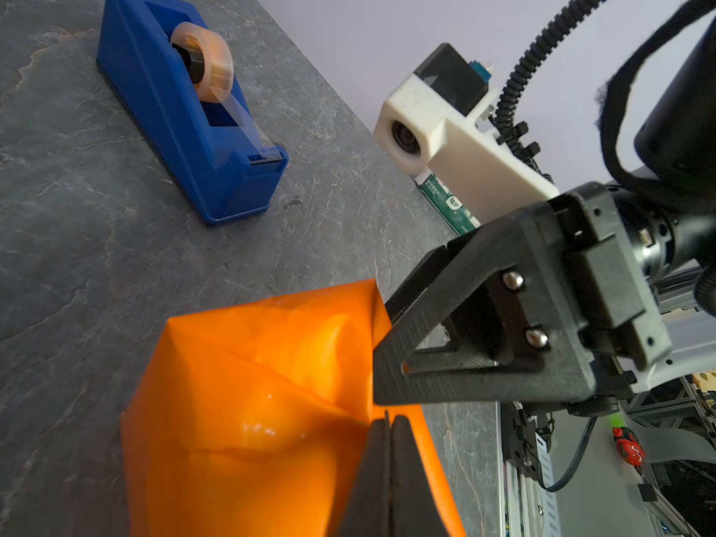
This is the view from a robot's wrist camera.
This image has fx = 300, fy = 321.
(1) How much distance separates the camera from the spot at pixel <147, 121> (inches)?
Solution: 9.5 in
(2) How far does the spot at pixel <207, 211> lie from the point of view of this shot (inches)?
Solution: 9.5 in
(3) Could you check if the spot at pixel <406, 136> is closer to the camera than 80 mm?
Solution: no
